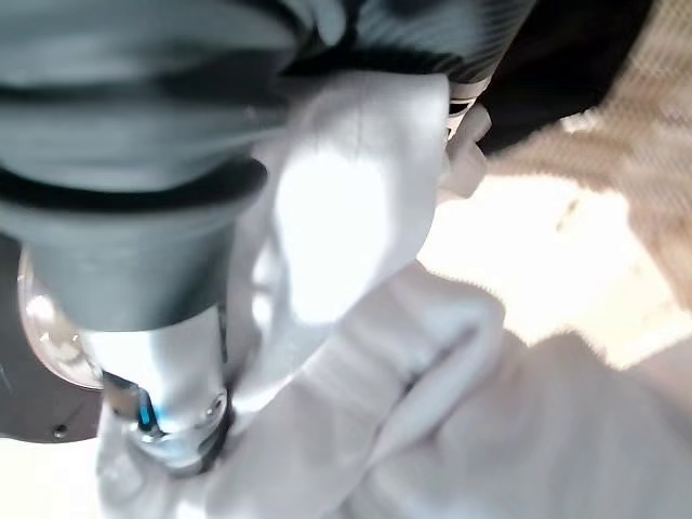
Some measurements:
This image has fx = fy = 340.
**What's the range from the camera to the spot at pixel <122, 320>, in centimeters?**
Its depth is about 7.4 centimeters.

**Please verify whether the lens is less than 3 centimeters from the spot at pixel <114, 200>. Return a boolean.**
false

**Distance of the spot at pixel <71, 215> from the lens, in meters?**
Approximately 0.061 meters.

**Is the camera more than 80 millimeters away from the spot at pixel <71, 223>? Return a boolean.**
false

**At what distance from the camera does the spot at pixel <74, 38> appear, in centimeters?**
The depth is 4.4 centimeters.

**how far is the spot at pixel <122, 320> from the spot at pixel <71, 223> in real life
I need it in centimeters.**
Roughly 2.3 centimeters.

